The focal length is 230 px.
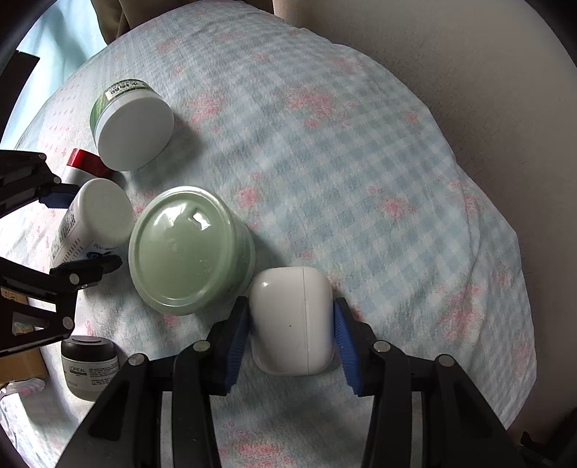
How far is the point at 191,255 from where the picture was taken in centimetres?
10.4

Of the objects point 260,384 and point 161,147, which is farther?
point 161,147

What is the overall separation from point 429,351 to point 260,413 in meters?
0.121

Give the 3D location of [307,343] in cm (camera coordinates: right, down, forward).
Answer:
(0.9, 5.1, 9.5)

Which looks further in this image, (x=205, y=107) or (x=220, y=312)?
(x=205, y=107)

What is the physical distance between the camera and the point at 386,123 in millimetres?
165

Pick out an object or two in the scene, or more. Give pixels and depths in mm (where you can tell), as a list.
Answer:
- white earbud case [293,322]: 98 mm
- beige wall [472,70]
- dark-lidded cream jar [90,366]

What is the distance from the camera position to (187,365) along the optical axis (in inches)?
2.36

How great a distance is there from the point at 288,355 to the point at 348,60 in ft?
0.935

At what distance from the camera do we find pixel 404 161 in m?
0.155

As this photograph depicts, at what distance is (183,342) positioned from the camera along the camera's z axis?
5.00 inches

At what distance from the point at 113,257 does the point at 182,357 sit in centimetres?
11.7

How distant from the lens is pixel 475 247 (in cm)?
13.3

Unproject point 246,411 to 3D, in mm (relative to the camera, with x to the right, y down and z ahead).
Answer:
(-28, 115, 110)

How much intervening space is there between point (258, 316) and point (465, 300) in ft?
0.485

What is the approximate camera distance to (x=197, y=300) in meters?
0.097

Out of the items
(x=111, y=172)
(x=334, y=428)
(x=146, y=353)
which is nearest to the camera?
(x=334, y=428)

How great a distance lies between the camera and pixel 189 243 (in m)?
0.105
